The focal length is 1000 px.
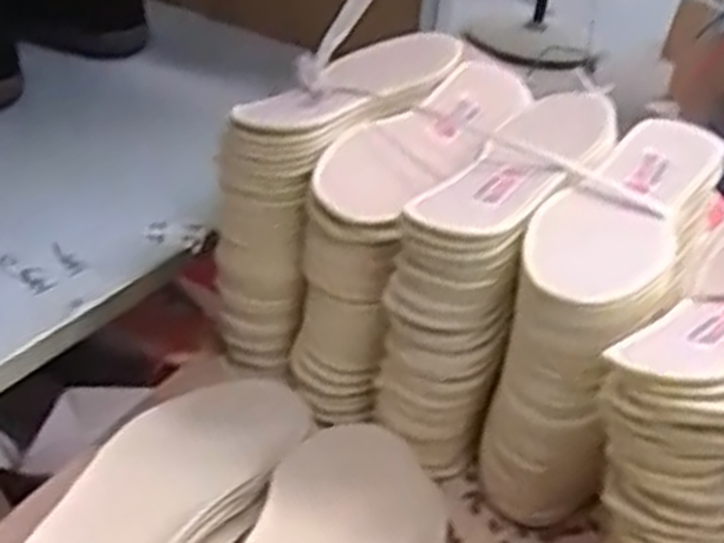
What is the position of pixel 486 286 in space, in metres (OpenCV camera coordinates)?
(0.068, 0.008, 0.553)

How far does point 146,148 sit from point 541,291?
487 mm

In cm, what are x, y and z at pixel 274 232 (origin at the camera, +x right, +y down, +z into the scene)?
(-5.4, -2.4, 61.9)

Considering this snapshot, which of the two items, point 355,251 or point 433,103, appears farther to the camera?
point 433,103

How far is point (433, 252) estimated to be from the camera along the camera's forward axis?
0.550m

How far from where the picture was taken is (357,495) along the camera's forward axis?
571 millimetres

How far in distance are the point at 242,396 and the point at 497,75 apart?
309 mm

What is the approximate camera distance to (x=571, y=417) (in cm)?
54.7

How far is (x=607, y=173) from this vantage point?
2.007ft

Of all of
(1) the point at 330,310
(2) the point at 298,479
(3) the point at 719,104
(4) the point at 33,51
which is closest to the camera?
(2) the point at 298,479

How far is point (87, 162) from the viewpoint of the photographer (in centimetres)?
88.5

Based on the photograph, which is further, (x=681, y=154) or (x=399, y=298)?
(x=681, y=154)

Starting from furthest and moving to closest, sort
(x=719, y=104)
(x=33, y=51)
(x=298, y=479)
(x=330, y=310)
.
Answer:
(x=719, y=104) → (x=33, y=51) → (x=330, y=310) → (x=298, y=479)

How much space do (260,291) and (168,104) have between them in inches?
12.00

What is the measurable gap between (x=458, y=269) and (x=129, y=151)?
443 mm

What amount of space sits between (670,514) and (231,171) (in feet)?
1.011

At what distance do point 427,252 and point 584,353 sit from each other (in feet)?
0.328

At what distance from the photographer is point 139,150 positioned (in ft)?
2.929

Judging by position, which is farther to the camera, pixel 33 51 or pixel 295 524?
pixel 33 51

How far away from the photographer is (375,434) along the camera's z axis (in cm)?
61.5

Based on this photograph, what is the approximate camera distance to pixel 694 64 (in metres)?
2.091

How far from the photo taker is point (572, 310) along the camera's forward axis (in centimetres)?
51.6

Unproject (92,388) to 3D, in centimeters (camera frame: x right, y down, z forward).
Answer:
(-33.2, 14.4, 123.0)
